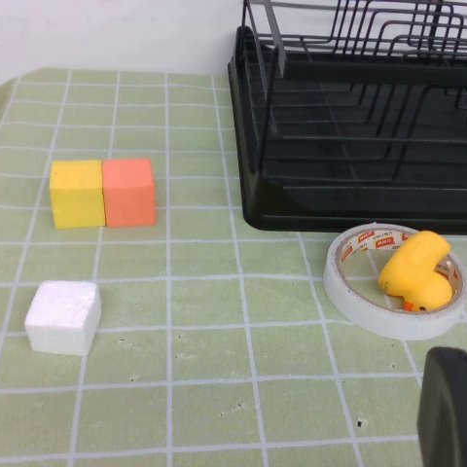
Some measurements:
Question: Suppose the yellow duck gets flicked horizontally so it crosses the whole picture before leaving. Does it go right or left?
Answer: Left

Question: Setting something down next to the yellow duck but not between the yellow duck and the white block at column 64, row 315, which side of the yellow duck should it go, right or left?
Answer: Right

